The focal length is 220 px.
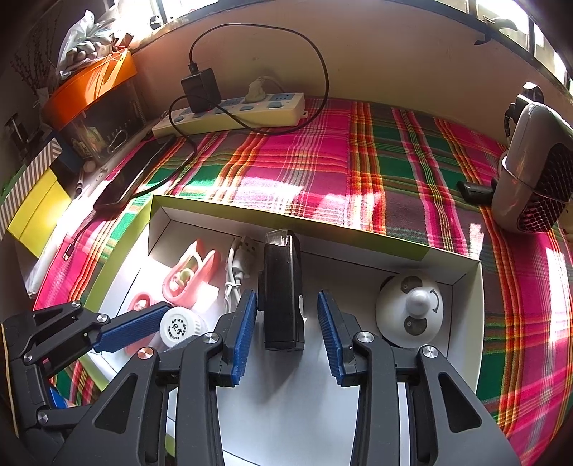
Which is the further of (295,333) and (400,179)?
(400,179)

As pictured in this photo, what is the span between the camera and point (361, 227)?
0.157 metres

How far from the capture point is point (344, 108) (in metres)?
0.285

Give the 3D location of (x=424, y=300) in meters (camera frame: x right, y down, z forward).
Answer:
(0.072, 0.031, 0.094)

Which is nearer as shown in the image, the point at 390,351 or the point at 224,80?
the point at 390,351

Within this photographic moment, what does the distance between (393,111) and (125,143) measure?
0.534 metres

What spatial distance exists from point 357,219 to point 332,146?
108 millimetres

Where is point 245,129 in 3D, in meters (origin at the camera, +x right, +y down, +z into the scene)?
(-0.054, -0.152, 0.272)

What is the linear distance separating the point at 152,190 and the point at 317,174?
191 millimetres

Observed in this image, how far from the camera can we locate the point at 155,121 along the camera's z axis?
1.342 ft

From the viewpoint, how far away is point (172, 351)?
73 millimetres

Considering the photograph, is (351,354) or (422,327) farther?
(422,327)

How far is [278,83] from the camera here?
0.313 m

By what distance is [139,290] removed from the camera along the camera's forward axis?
147 mm

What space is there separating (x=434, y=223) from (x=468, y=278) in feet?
0.214

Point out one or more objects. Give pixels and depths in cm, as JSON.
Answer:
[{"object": "white box", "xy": [462, 272], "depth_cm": 10.2}]

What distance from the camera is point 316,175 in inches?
7.80

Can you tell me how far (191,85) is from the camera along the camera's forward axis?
0.805 feet
